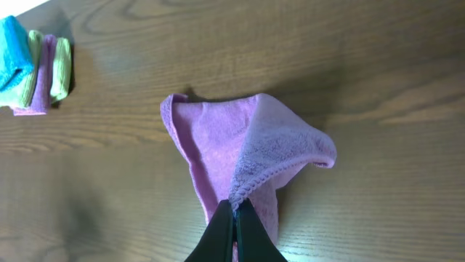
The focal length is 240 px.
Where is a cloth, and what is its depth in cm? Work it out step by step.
Pixel: (17, 64)
Edge pixels: (17, 20), (17, 84)
Span in the image = 84 - 20 = 64 px
True span: about 11.9 cm
Depth = focal length * true span / span in the image = 240 * 11.9 / 64 = 44.6 cm
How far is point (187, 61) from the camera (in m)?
0.365
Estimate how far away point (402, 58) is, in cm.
25.2
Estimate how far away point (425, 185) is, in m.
0.234
